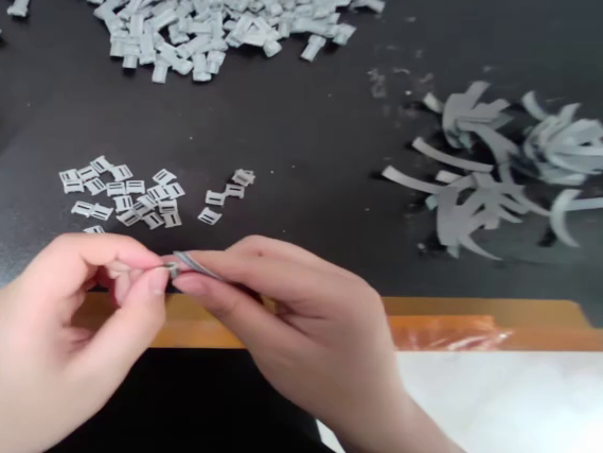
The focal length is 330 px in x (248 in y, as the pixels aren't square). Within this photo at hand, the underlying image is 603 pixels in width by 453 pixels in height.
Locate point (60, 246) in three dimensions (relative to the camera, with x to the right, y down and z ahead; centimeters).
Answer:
(-8.1, 1.0, 9.9)

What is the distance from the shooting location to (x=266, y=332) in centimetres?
14.1

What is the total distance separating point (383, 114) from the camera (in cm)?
31.2

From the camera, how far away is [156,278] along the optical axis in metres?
0.123

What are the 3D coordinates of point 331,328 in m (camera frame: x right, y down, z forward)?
(0.009, 0.049, 0.143)

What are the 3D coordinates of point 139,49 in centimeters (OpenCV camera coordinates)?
(-10.5, -17.1, 21.5)

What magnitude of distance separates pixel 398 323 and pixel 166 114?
25.1 cm

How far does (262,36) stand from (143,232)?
21.7 centimetres

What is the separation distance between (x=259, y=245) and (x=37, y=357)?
10.8cm

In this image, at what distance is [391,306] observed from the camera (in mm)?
285

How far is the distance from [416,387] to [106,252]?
1.454 m

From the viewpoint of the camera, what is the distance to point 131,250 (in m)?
0.118

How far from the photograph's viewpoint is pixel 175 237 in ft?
0.701

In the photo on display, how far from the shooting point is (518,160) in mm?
349

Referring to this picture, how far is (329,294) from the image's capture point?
14.6cm

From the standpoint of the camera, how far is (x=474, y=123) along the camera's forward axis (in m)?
0.339
